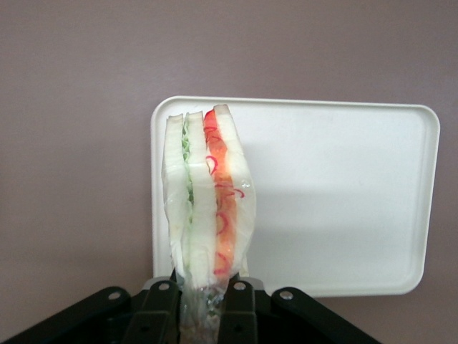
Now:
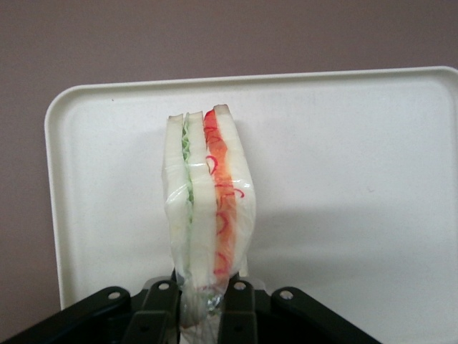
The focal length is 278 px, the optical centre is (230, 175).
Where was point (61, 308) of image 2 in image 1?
[150, 241]
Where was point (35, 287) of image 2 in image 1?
[132, 226]
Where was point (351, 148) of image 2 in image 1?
[351, 154]
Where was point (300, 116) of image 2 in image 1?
[320, 129]
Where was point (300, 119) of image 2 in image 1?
[320, 131]
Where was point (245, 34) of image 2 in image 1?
[290, 66]
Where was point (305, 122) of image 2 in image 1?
[323, 133]
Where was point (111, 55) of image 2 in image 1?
[196, 73]
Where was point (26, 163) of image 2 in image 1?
[131, 142]
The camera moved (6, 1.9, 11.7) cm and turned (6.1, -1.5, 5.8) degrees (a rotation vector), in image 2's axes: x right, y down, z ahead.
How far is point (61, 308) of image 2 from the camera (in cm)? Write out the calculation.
Match in image 1: (150, 241)
Lens distortion: small
With the camera's turn undone = (150, 241) rotated by (-6.1, 1.5, -5.8) degrees = (164, 280)
Disparity in x = 164 - 61 = 103 px
Pixels from centre = 164 - 230 = -66 px
Depth = (focal length * move right - pixels from centre * move ahead) / disparity = (278 * 6 - (-66) * 11.7) / 103 = (1668 - (-772.2)) / 103 = 2440.2 / 103 = 23.7 cm
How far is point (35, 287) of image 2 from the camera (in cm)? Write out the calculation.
Match in image 1: (132, 226)
Lens distortion: small
With the camera's turn undone = (132, 226) rotated by (-6.1, 1.5, -5.8) degrees = (145, 266)
Disparity in x = 145 - 35 = 110 px
Pixels from centre = 145 - 230 = -85 px
Depth = (focal length * move right - pixels from centre * move ahead) / disparity = (278 * 6 - (-85) * 11.7) / 110 = (1668 - (-994.5)) / 110 = 2662.5 / 110 = 24.2 cm
